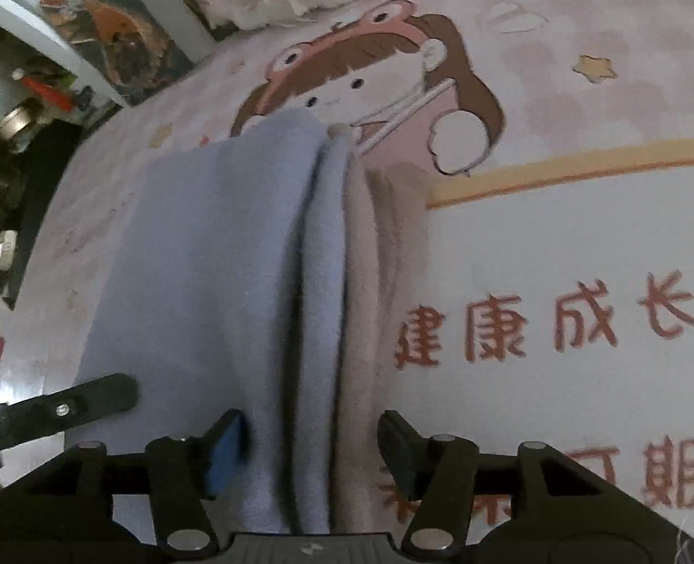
**Question:** please estimate depth for the printed sheet at (571, 262)
No need to be exact.
**Answer:** 15 centimetres.

**Question:** Range to the shelf at (112, 46)? No need to be exact.
**Answer:** 40 centimetres.

**Question:** What distance separates the spot at pixel (452, 341) from the camera? No need to be exact.
**Answer:** 16 centimetres.

**Question:** What distance is the spot at pixel (480, 78) from the camera at? No need to be exact.
**Answer:** 21 centimetres.

**Question:** how far apart the printed sheet at (571, 262) and the shelf at (112, 46)
No need to be exact.
**Answer:** 55 centimetres.

**Question:** How far away from the viewer does the spot at pixel (348, 30) sit? No need to be exact.
**Answer:** 30 centimetres.

